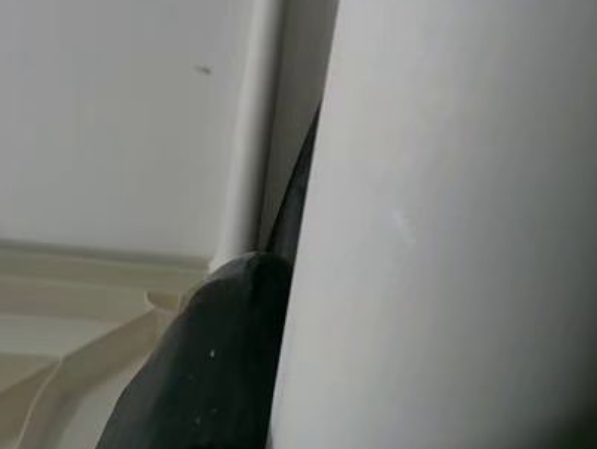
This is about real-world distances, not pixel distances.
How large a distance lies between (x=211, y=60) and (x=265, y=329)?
52.3cm

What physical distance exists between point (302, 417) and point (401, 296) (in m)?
0.01

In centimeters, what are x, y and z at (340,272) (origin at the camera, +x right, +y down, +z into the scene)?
(0.4, 0.4, 5.6)

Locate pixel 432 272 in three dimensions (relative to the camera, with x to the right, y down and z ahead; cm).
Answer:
(1.2, 0.4, 5.3)

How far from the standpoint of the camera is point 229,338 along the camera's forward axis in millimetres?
64

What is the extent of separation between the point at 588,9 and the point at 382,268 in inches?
1.15

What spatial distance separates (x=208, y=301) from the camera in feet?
0.23

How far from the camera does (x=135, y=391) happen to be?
64 mm

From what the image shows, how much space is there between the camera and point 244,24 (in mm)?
547

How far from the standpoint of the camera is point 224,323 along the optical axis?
66 mm

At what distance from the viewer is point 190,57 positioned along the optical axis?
554mm

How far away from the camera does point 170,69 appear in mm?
556

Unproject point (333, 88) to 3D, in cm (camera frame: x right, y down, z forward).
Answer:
(0.3, -1.3, 5.9)

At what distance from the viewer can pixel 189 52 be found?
553mm

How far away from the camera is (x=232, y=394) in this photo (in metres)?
0.06
